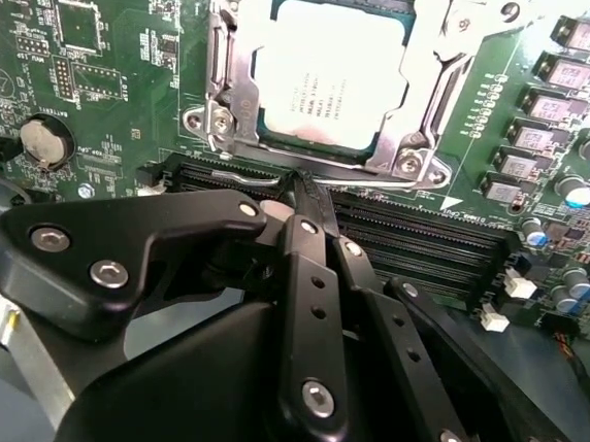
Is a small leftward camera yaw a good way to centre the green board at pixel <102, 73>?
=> yes
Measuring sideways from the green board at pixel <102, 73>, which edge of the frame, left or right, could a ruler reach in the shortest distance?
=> left
